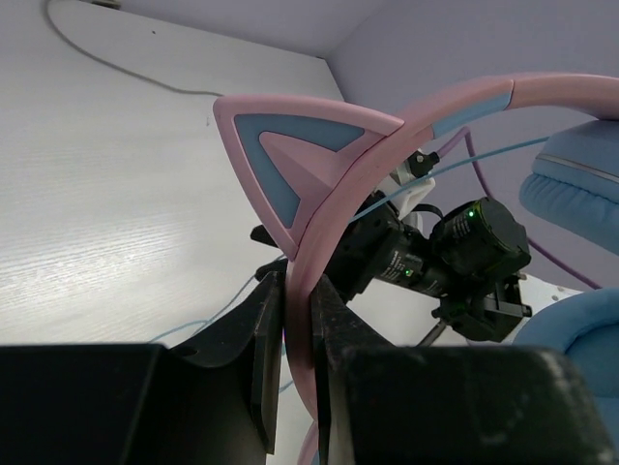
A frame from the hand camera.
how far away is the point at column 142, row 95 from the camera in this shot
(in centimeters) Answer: about 53.0 cm
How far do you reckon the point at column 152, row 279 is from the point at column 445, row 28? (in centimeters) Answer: about 75.5 cm
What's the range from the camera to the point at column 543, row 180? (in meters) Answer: about 0.130 m
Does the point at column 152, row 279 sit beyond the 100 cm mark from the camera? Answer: no
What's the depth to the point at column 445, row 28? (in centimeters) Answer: about 78.4 cm
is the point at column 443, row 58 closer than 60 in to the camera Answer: yes
